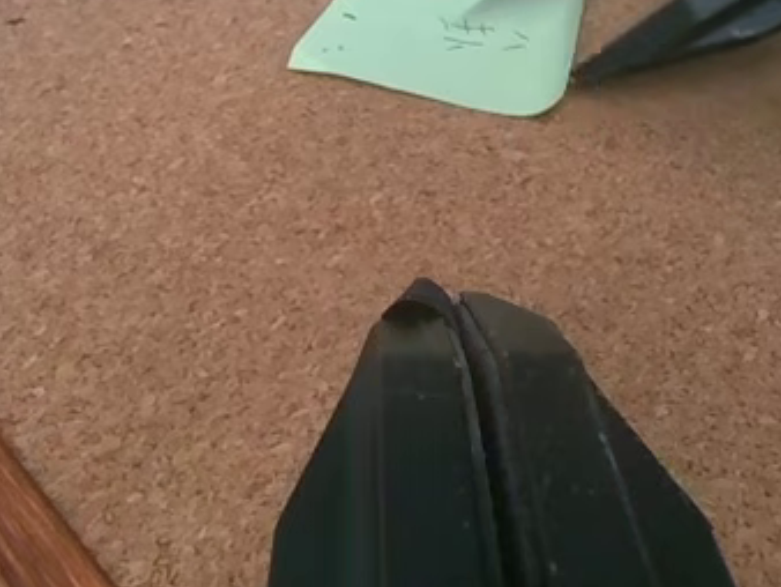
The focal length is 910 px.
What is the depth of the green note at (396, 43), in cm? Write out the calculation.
True size ≈ 7.1 cm
Edges: (293, 49), (577, 34)
Size in the image = √((577 - 293)² + (49 - 34)²) = 284 px
Depth = focal length · true size / size in the image = 910 · 7.1 / 284 = 22.8 cm
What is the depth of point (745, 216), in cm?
18.2
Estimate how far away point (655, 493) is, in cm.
6.8
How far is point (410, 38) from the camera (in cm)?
22.8
